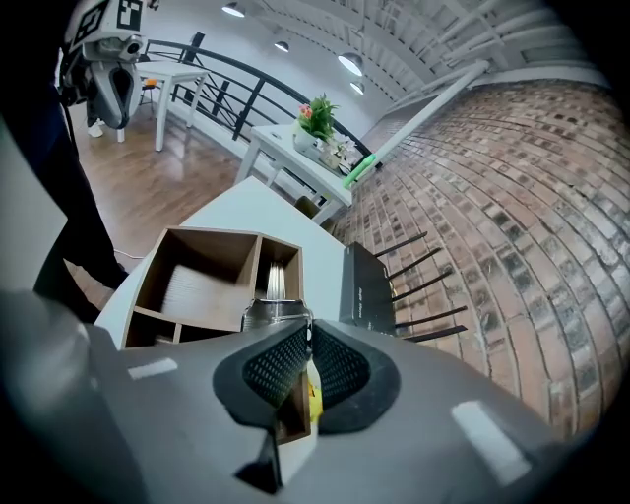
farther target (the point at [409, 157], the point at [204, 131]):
The point at [204, 131].
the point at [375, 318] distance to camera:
305 millimetres.
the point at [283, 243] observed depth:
170 millimetres.
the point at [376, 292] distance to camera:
360 millimetres.
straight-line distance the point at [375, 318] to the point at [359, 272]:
117 millimetres.
